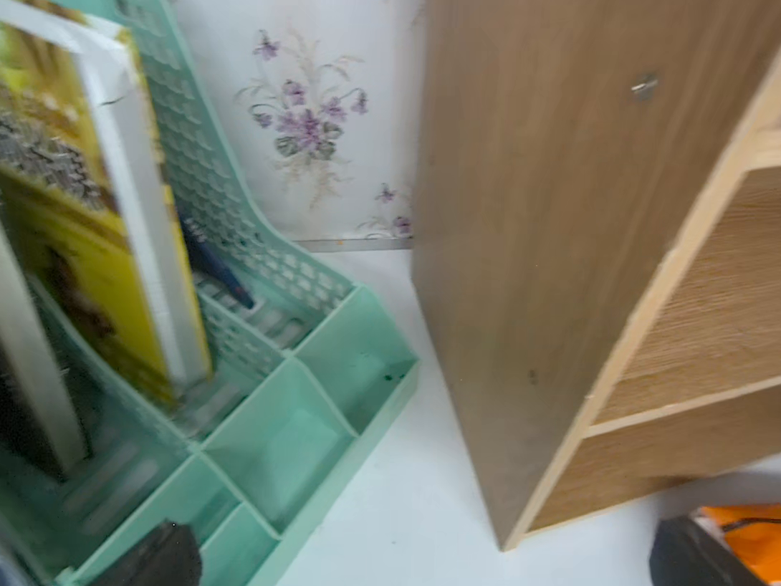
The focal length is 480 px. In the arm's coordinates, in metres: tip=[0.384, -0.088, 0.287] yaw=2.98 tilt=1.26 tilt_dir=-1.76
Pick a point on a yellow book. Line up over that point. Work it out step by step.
Yellow book: at (31, 75)
Going straight down, the gripper lands: below the picture
Error right in the picture ≈ -0.205 m
Error up in the picture ≈ 0.213 m
Picture right, in the arm's axes = (cos(yaw), sin(yaw)) = (cos(2.98), sin(2.98)) = (-0.987, 0.161)
Picture up, in the arm's axes = (-sin(yaw), cos(yaw)) = (-0.161, -0.987)
Move = error right × picture right + error up × picture up = -0.205 × (-0.987, 0.161) + 0.213 × (-0.161, -0.987) = (0.168, -0.243) m
Target = tip + move = (0.384, -0.088) + (0.168, -0.243) = (0.552, -0.331) m
Length of the move = √(0.168² + (-0.243)²) = 0.295 m
Already lined up (within 0.02 m)? 0.295 ≥ 0.02, so no
